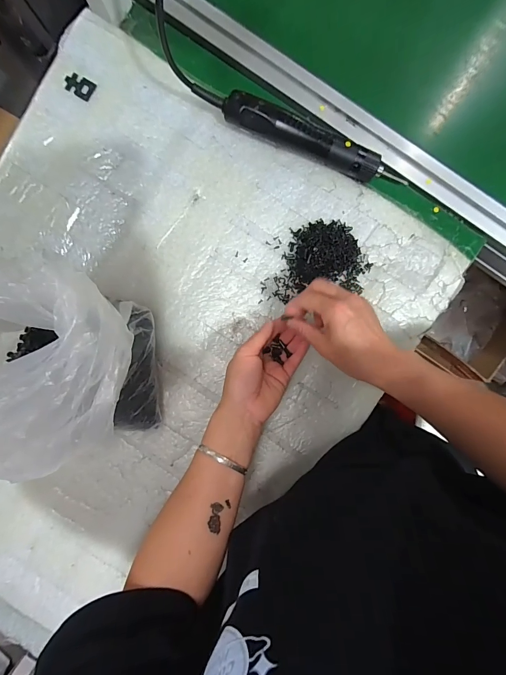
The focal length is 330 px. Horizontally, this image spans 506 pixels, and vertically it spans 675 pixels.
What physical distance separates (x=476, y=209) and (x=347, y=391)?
0.287m

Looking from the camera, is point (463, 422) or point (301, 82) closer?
point (463, 422)

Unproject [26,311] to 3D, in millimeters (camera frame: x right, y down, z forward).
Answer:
(-159, -18, 233)

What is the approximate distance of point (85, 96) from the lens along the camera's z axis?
0.433m

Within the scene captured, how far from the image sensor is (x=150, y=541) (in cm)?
30.8

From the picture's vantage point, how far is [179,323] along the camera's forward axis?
433mm

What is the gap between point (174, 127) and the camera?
42.8 centimetres

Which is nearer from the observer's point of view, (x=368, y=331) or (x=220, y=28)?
(x=368, y=331)

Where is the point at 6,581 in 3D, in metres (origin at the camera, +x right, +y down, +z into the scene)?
(-0.328, 0.325, 0.442)

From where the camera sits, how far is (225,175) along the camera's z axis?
0.428 metres

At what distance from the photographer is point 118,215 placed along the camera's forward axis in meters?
0.435

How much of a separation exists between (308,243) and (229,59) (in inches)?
10.37

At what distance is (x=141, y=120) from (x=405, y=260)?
0.385 m

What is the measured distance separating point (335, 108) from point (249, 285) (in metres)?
0.255

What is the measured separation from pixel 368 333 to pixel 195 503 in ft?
0.761

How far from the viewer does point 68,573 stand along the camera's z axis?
43.9 centimetres

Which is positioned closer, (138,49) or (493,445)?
(493,445)

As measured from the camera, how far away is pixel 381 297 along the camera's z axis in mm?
423

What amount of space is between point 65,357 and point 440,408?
1.020 ft

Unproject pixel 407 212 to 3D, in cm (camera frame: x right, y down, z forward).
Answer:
(19.9, -16.2, 42.8)

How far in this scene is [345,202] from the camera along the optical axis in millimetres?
424
